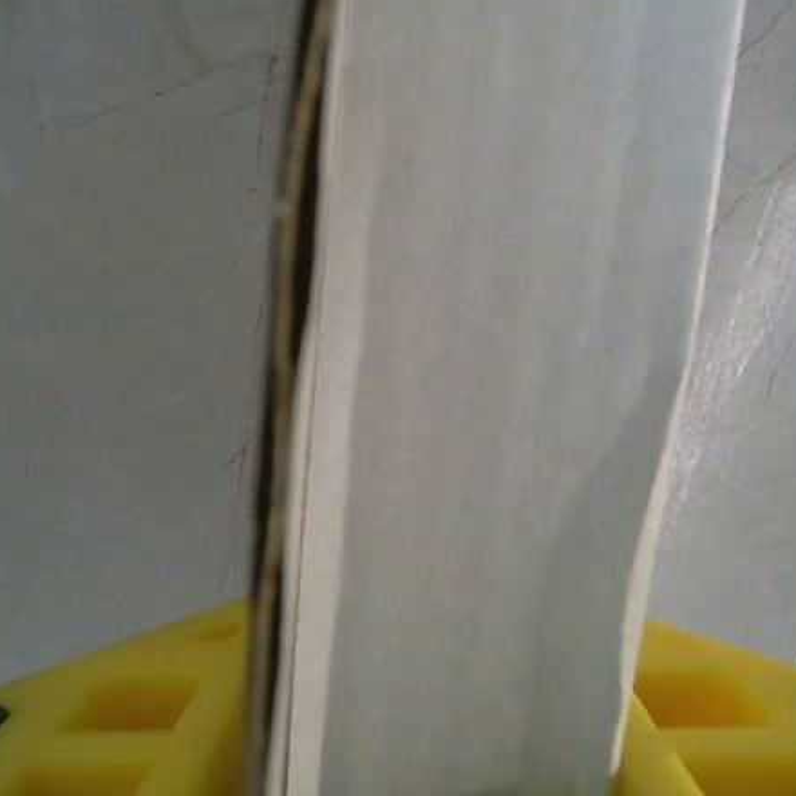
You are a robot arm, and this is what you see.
For the arm to point straight at the box seen at [507, 344], its up/down shift in the gripper's own frame is 2.0 inches up.
For the fingers to line up with the box seen at [507, 344], the hand should shift 0.3 inches to the right.
From the viewpoint of this photo, the box seen at [507, 344] is 2.1 inches away.
